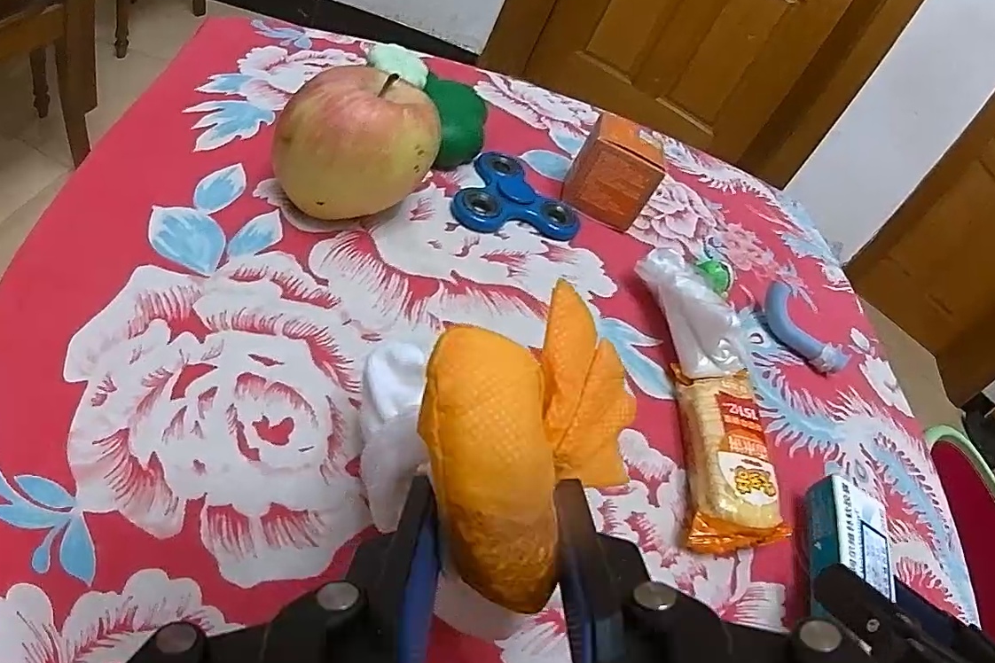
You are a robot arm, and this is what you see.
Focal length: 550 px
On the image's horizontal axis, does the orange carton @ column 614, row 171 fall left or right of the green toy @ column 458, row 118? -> right
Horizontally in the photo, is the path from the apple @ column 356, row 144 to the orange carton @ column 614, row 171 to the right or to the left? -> right
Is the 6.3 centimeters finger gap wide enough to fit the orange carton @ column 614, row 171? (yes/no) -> Yes
